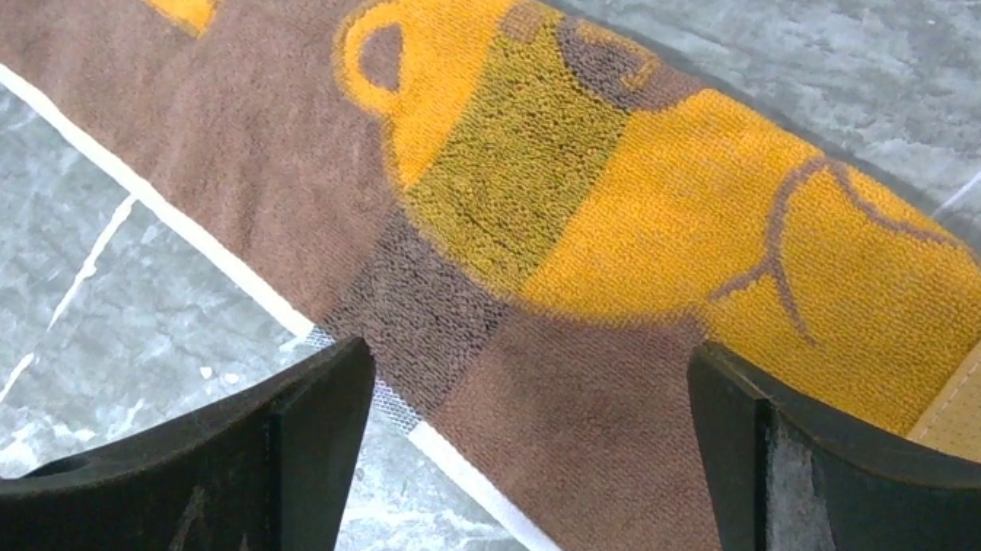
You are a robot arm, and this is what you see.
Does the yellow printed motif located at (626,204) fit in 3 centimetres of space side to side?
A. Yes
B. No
B

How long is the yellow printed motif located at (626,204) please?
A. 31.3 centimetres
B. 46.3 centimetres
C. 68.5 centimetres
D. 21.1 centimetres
D

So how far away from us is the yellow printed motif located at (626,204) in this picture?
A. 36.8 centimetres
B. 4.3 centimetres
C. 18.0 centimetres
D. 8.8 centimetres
C

